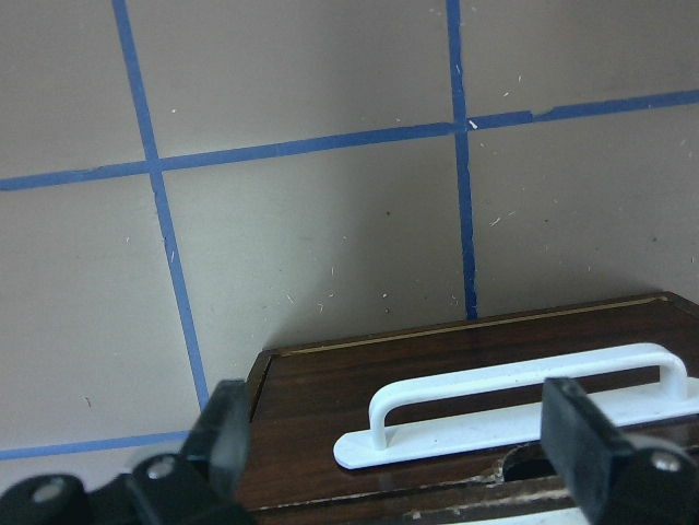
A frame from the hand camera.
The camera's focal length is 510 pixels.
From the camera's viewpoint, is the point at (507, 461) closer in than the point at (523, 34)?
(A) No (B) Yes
B

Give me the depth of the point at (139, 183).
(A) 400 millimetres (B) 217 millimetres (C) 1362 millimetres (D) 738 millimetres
A

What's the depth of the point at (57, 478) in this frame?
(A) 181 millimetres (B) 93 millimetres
B

